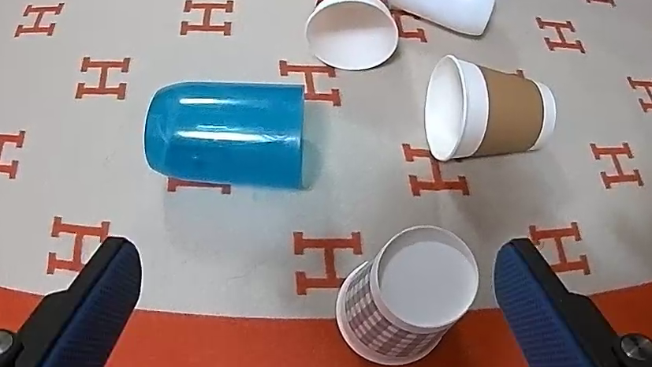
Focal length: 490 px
From the camera's view, to catch the brown-sleeved cup at (486, 120) before it topples sideways into the blue cup at (228, 135), put the support on its left or right side? left
To slide the brown-sleeved cup at (486, 120) horizontally in the image until it touches the blue cup at (228, 135), which way does the brown-sleeved cup at (486, 120) move, left or right? left
